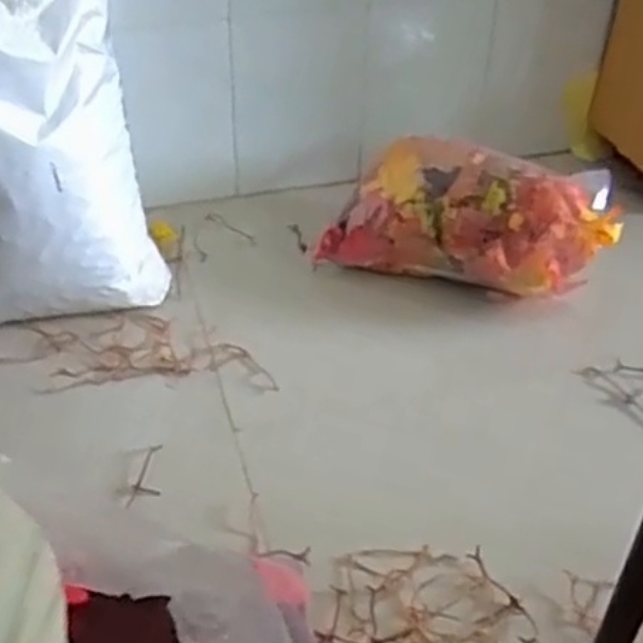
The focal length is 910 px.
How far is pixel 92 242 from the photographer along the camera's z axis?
1401 millimetres

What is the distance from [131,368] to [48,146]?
0.36m

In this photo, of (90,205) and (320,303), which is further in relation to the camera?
(320,303)

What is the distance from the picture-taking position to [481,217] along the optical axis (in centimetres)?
146.3

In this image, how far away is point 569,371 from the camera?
1460 mm

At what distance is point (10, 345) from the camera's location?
56.76 inches

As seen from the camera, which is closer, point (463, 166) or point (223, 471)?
point (223, 471)

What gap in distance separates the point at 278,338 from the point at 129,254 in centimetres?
27.9

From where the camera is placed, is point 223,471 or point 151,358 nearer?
point 223,471

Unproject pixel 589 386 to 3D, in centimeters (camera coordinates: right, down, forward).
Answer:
(41.6, 10.1, 143.4)

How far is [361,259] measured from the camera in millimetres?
1608

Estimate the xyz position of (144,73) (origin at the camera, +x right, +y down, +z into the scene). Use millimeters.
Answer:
(-396, -554, 1997)

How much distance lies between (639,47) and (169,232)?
95.2cm

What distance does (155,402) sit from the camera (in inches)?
53.91

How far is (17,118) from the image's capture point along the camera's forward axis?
4.151 ft

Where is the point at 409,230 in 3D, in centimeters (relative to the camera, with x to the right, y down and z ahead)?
(14.6, -15.2, 151.5)

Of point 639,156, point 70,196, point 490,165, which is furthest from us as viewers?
point 639,156

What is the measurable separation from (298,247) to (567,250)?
19.23 inches

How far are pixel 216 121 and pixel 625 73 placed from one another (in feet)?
2.81

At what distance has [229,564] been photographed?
68.1cm

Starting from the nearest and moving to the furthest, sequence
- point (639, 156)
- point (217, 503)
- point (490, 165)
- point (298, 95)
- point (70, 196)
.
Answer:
point (217, 503)
point (70, 196)
point (490, 165)
point (639, 156)
point (298, 95)

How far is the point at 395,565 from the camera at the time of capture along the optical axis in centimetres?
113.9

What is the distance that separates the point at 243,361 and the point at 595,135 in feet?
3.15
